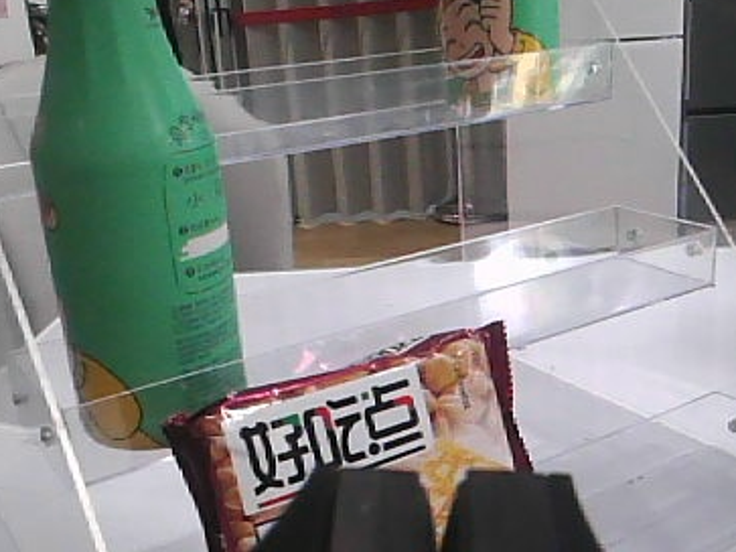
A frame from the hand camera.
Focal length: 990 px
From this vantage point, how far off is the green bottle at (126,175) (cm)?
Approximately 35.3 centimeters
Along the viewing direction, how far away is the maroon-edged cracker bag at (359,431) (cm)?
Approximately 36.7 centimeters
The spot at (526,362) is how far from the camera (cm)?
Approximately 70.0 centimeters
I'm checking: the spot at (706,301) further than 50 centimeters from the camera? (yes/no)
Yes
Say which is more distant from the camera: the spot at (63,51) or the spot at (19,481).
The spot at (19,481)
